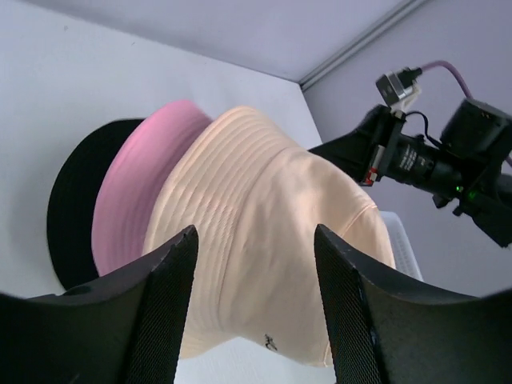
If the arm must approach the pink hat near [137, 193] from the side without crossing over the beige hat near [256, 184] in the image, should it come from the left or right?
left

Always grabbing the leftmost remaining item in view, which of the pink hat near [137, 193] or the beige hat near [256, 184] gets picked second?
the beige hat

